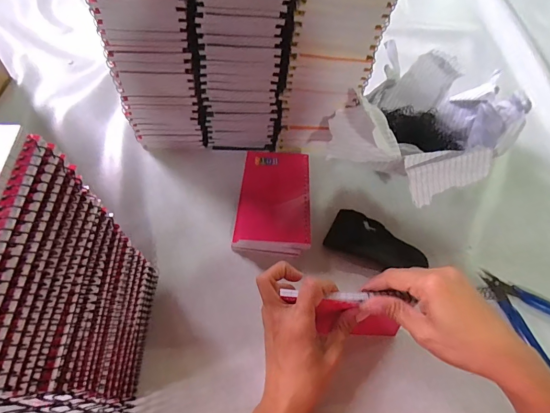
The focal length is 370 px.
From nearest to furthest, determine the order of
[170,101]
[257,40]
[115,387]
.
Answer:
[115,387]
[257,40]
[170,101]

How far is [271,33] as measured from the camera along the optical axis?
37.5 centimetres

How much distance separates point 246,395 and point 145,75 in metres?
0.352

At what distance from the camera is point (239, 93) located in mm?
437

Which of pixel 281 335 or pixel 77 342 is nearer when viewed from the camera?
pixel 77 342

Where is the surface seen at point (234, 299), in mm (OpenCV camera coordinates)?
(-45, 103, 409)

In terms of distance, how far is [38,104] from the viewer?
20.80 inches

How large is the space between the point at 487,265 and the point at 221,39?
1.319 ft

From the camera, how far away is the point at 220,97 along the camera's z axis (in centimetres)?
44.0

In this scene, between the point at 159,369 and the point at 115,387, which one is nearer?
the point at 115,387

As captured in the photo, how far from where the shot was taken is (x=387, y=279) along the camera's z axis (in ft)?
1.055

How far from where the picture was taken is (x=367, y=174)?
1.677 feet

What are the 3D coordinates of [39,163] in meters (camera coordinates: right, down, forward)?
(-0.130, -0.024, 0.202)

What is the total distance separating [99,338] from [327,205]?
0.984 ft

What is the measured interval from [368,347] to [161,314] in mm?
222

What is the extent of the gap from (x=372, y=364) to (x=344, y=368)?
0.029m

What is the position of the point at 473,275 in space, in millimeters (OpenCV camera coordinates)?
(235, 82, 435)

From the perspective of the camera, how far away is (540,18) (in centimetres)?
78.2

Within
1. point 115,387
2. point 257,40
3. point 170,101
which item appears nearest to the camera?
point 115,387

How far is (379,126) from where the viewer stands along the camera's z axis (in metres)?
0.429

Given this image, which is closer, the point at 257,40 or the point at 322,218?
the point at 257,40

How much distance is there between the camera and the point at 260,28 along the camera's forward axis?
0.371 metres

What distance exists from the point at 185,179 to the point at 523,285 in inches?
17.14
